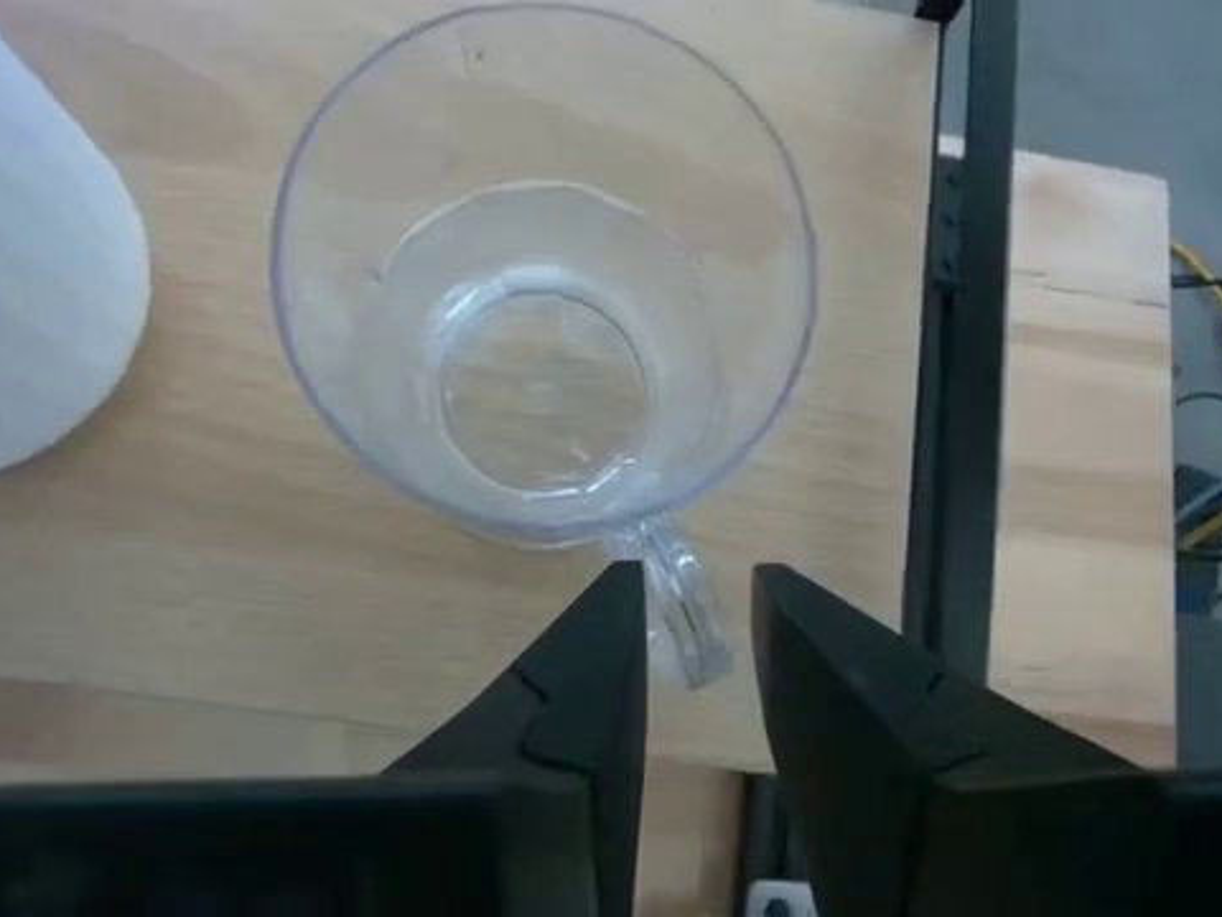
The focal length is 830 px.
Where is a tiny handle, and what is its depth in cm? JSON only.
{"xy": [691, 658], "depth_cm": 18.3}
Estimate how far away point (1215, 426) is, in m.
1.281
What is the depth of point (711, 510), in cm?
19.0
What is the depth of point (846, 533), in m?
0.194
